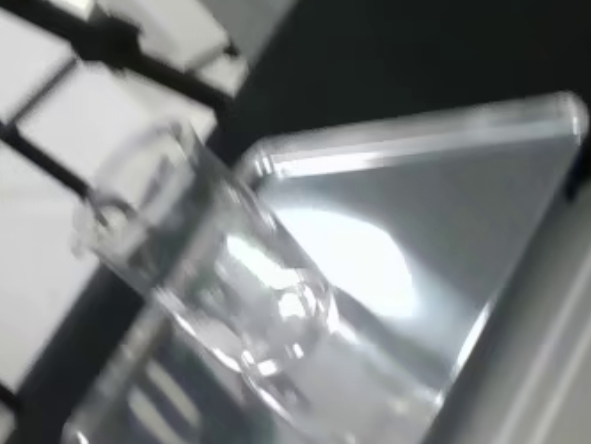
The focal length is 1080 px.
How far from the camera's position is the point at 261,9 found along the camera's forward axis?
139.0 centimetres

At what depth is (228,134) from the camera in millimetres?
682

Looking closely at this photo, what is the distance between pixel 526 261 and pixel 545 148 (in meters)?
0.042

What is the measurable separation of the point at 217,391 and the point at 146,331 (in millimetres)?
66

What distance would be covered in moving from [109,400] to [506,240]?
17.9 cm

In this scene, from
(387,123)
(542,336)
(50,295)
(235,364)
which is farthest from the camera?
(50,295)

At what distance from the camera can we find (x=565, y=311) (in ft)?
1.061

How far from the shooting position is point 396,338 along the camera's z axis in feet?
1.141

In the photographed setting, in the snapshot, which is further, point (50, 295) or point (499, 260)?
point (50, 295)

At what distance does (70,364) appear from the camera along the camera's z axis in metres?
0.661

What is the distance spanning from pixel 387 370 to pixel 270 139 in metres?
0.311

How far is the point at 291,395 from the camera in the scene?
0.366m

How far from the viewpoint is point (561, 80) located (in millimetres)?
480

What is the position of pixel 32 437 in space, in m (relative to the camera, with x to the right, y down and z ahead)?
(-0.157, 0.129, 0.635)

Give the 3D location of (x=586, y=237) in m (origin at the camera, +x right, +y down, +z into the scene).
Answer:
(0.087, 0.005, 0.335)

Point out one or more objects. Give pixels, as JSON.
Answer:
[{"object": "small clear glass beaker", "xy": [213, 283]}]

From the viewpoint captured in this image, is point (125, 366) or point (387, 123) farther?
point (387, 123)

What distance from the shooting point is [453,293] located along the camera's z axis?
1.126 feet
